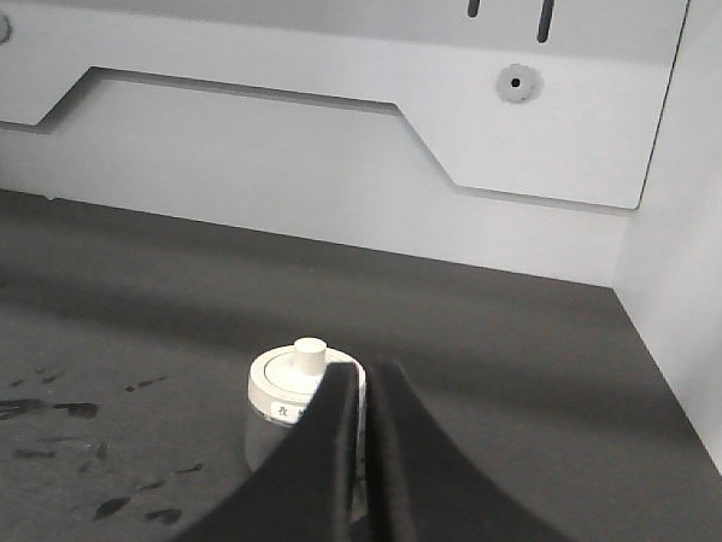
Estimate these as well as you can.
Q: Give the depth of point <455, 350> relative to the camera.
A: Roughly 0.660 m
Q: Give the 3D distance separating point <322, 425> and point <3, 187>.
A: Roughly 1.230 m
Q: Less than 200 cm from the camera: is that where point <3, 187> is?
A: Yep
